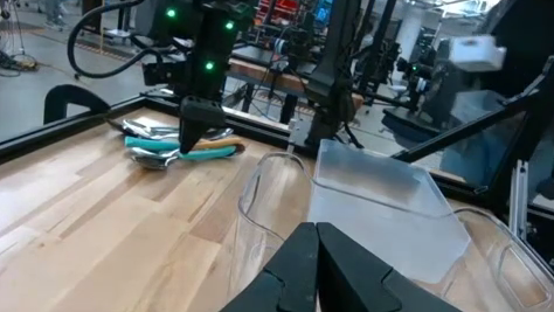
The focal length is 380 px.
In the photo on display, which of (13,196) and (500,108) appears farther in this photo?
(500,108)

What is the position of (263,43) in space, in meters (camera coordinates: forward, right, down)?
(2.184, -0.076, -0.635)

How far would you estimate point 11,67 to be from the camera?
3.723m

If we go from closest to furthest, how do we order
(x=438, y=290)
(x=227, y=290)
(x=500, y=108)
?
1. (x=227, y=290)
2. (x=438, y=290)
3. (x=500, y=108)

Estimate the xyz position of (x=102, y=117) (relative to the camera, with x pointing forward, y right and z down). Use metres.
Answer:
(0.640, -0.293, -0.064)

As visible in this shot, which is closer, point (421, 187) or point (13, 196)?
point (13, 196)

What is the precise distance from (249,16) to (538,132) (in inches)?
22.46

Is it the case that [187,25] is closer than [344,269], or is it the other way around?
[344,269]

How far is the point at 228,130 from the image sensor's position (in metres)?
0.765

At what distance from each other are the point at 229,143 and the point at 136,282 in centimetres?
36.8

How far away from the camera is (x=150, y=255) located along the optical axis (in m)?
0.359

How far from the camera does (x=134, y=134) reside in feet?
2.025

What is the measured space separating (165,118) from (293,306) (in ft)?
2.440

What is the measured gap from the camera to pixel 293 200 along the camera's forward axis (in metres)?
0.560

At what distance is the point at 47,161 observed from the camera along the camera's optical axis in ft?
1.571

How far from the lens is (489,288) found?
0.457 meters

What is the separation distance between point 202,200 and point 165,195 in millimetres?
47

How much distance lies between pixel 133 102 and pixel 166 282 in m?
0.511

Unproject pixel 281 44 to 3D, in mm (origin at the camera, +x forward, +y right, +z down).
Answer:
(1910, 21, -550)

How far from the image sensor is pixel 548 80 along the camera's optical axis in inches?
26.29

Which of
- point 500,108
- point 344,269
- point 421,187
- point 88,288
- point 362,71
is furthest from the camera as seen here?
point 362,71

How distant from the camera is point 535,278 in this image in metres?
0.513

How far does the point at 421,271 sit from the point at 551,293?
0.201m
